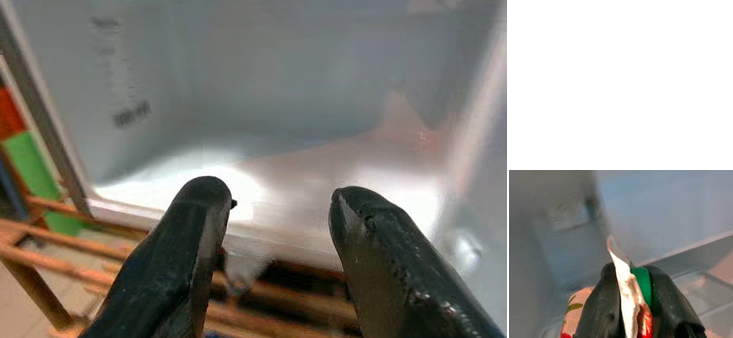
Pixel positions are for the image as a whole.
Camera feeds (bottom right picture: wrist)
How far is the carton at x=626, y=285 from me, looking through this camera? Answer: 6.1 cm
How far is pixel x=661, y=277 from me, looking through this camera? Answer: 6.8 cm
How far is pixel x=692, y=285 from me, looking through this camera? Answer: 29.8 cm
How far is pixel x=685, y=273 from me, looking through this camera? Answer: 32.7 cm
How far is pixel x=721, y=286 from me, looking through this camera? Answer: 27.5 cm
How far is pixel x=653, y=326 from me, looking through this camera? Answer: 6.2 cm
